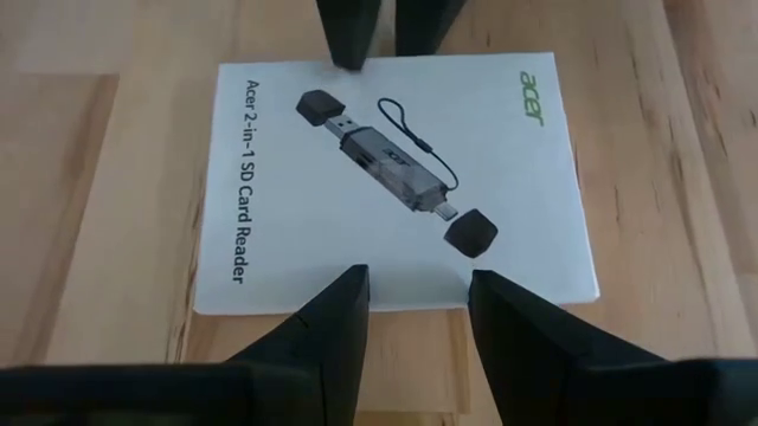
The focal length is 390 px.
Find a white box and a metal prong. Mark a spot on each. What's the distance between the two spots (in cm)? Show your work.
White box: pixel (329, 223), depth ≈ 10.9 cm
Metal prong: pixel (445, 211), depth ≈ 10.9 cm
Difference in the image plane ≈ 3.3 cm
Depth difference = 10.9 - 10.9 = 0.0 cm
Total distance = √(difference in the image plane² + depth difference²) = √(3.3² + 0.0²) = 3.3 cm
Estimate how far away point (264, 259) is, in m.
0.106
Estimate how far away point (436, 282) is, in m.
0.104
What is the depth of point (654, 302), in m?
0.111
